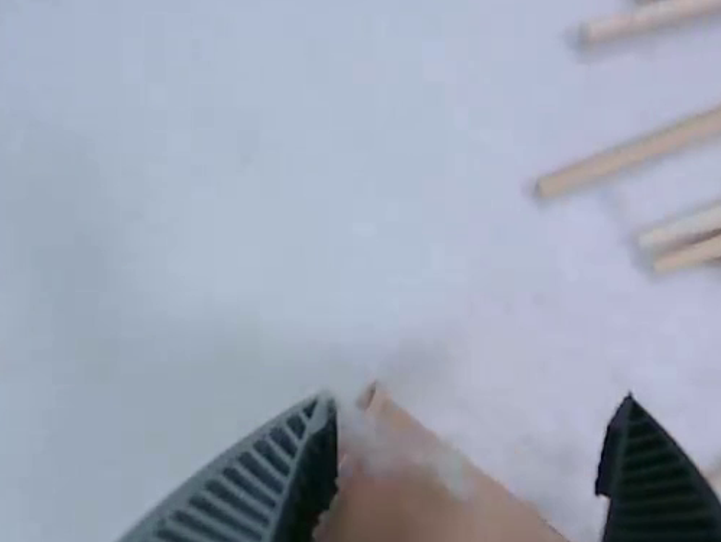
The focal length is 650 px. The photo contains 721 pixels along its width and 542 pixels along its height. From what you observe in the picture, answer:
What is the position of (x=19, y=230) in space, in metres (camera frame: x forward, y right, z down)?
(0.221, -0.113, -0.013)

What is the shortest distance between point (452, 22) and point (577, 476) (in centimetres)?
12.8

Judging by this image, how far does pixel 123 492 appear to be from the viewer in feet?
0.757

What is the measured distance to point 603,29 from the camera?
0.517 ft

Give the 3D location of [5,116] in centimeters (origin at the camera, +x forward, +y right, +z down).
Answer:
(21.4, -11.3, -4.9)

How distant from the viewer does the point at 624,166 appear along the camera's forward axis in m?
0.163

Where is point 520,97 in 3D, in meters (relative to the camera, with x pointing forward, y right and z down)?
(0.167, 0.041, -0.044)

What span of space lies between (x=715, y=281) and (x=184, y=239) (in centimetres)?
15.0

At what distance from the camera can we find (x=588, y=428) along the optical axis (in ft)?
0.585

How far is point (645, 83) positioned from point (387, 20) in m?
0.066

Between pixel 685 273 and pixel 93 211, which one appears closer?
pixel 685 273

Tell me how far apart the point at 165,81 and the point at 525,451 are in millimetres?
150

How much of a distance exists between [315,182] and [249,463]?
0.101m

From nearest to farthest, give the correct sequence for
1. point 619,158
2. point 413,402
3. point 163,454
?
point 619,158 → point 413,402 → point 163,454

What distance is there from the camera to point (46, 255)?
22.0 centimetres

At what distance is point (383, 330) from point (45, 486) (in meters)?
0.146

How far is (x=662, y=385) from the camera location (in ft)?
0.559

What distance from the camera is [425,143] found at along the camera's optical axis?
17.7 cm

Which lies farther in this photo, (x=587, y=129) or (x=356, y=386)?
(x=356, y=386)

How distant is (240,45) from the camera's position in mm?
186

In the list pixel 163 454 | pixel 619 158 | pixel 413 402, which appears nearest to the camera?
pixel 619 158

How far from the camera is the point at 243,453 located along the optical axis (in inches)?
4.18
